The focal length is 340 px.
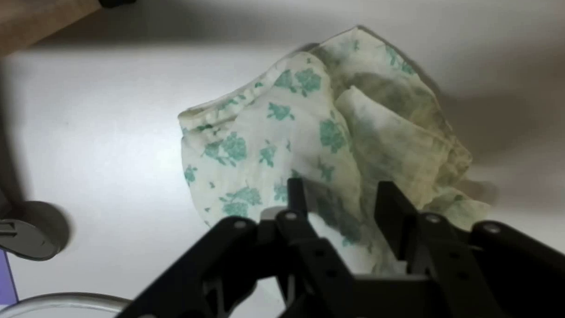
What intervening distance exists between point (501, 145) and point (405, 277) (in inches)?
6.36

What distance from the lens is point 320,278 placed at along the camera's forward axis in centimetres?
8.5

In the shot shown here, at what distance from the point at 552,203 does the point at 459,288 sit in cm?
19.5

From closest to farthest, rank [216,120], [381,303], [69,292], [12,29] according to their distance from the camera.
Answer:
[381,303] < [12,29] < [216,120] < [69,292]

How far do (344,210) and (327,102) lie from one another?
0.169ft

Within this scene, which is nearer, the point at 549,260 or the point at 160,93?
the point at 549,260

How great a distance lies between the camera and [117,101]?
0.717ft

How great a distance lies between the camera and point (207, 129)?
198 mm

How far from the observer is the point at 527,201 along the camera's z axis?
22.4cm

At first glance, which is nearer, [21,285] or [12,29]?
[12,29]

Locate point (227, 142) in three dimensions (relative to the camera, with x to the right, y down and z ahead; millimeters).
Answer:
(-28, -9, 176)

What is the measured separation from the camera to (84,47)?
21.0 centimetres

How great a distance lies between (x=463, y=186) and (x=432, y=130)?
0.050 metres

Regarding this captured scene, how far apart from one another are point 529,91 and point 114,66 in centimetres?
25.2

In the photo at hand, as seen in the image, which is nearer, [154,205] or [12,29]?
[12,29]

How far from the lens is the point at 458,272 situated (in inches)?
3.54

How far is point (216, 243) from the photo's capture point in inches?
4.24

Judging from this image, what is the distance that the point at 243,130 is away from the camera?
0.173 meters

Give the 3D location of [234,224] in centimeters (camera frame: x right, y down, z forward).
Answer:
(-1.7, 2.3, 11.7)

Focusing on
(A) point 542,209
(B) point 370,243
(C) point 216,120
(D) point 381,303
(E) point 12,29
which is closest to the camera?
(D) point 381,303

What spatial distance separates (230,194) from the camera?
184mm

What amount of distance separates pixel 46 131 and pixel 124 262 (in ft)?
0.348

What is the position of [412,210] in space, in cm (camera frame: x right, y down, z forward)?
(5.1, 2.1, 13.5)
